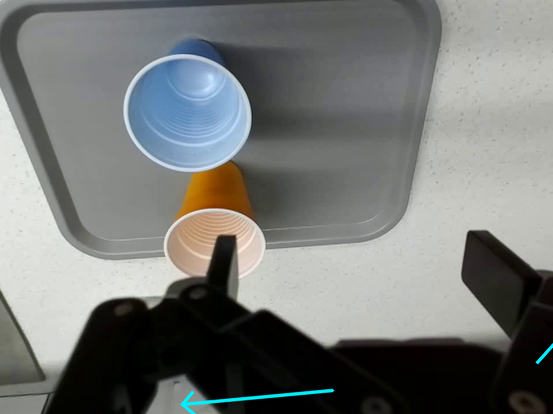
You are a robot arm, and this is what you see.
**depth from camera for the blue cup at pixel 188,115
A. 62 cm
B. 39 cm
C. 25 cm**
B. 39 cm

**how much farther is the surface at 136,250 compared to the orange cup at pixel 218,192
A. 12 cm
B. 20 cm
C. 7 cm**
A. 12 cm

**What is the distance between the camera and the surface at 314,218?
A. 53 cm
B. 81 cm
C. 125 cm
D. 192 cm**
A. 53 cm

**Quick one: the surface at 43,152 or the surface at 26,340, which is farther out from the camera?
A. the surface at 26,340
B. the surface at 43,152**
A. the surface at 26,340

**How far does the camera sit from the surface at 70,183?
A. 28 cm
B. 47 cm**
B. 47 cm

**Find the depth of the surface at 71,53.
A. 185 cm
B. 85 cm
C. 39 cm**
C. 39 cm

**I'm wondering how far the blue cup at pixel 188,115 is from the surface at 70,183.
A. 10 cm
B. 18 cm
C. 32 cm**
B. 18 cm

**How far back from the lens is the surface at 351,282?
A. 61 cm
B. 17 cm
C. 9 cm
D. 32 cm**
A. 61 cm

